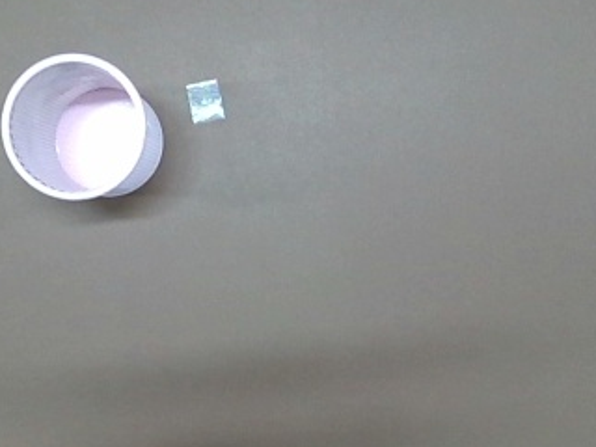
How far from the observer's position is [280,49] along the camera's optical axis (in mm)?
538

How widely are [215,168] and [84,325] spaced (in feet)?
0.506

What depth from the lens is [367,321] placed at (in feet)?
1.801

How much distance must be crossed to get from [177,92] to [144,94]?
0.98 inches

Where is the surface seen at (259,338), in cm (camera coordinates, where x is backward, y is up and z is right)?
(-54.5, -8.7, -2.9)

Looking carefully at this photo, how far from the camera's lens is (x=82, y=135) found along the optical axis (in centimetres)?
52.3

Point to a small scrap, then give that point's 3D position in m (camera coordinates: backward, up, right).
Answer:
(203, 103), at (-0.537, 0.089, -0.070)

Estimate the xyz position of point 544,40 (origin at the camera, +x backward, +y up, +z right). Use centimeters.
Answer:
(-54.9, 13.5, 18.1)

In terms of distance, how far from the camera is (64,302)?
536 mm

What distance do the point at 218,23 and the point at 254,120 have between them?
0.075 meters

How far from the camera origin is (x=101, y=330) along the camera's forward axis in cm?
53.8

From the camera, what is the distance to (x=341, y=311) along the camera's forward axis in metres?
0.548

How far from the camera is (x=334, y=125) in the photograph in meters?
0.543

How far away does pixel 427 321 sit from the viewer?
55.2 centimetres

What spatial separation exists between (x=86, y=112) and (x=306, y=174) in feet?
0.548
